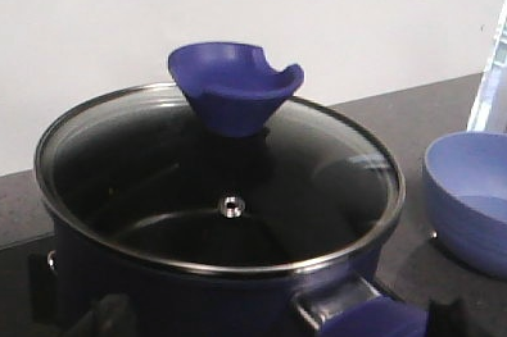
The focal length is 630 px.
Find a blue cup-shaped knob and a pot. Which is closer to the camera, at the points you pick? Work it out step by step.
Blue cup-shaped knob: pixel (227, 72), depth ≈ 29.0 cm
Pot: pixel (241, 240), depth ≈ 24.4 cm
Comparison: 24.4 < 29.0
Answer: pot
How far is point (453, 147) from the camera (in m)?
0.537
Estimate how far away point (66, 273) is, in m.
0.273
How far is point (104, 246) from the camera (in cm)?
23.8
